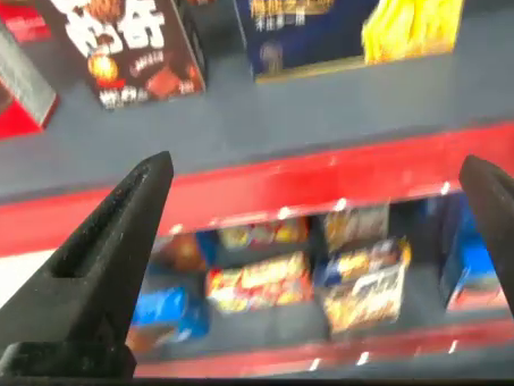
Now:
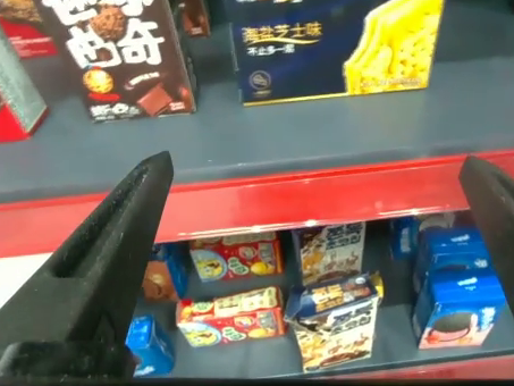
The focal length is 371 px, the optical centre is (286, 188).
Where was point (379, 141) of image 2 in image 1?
[402, 114]
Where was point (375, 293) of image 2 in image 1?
[400, 261]
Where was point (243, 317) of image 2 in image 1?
[270, 285]
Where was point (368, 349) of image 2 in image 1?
[395, 313]
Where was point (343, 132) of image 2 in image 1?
[363, 106]
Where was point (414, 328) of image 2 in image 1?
[442, 289]
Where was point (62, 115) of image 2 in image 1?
[73, 102]
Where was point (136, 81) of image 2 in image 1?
[141, 65]
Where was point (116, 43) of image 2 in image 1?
[116, 28]
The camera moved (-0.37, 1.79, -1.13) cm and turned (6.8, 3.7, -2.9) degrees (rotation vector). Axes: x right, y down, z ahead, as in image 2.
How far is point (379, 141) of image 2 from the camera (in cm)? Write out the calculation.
Match in image 1: (402, 114)
Lens distortion: small
Without the rotation = (402, 114) rotated by (-6.8, -3.7, 2.9) degrees = (377, 165)
Shift in y = 165 - 141 = 24 px
Pixels from centre = 165 - 188 = -23 px
Depth = (focal length · move down - pixels from centre · move ahead) / shift = (371 · 1.79 - (-23) · (-1.13)) / 24 = (664.09 - 25.99) / 24 = 638.1 / 24 = 26.6 cm
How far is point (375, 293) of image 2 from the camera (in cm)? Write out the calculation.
Match in image 1: (400, 261)
Lens distortion: small
Without the rotation = (400, 261) rotated by (-6.8, -3.7, 2.9) degrees = (372, 312)
Shift in y = 312 - 293 = 19 px
Pixels from centre = 312 - 188 = 124 px
Depth = (focal length · move down - pixels from centre · move ahead) / shift = (371 · 1.79 - 124 · (-1.13)) / 19 = (664.09 - (-140.12)) / 19 = 804.21 / 19 = 42.3 cm
